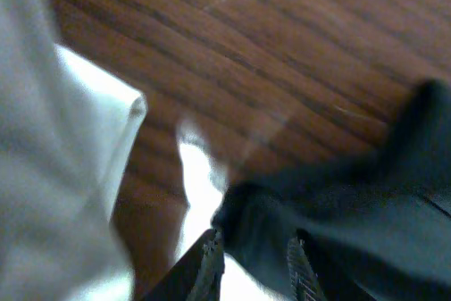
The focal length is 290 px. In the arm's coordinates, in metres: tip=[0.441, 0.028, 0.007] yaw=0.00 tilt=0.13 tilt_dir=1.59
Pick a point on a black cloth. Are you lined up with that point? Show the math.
Black cloth: pixel (415, 213)
Going straight down, the gripper lands at: (254, 216)
Offset right in the image ≈ 0.061 m
Offset up in the image ≈ 0.003 m
Image right, in the arm's axes = (cos(yaw), sin(yaw)) = (cos(0.00), sin(0.00)) = (1.000, 0.000)
Image up, in the arm's axes = (-sin(yaw), cos(yaw)) = (0.000, 1.000)
Move = offset right × image right + offset up × image up = 0.061 × (1.000, 0.000) + 0.003 × (0.000, 1.000) = (0.061, 0.003) m
Target = tip + move = (0.441, 0.028) + (0.061, 0.003) = (0.502, 0.031) m
Length of the move = √(0.061² + 0.003²) = 0.061 m
Lined up (within 0.02 m)? 0.061 ≥ 0.02, so no
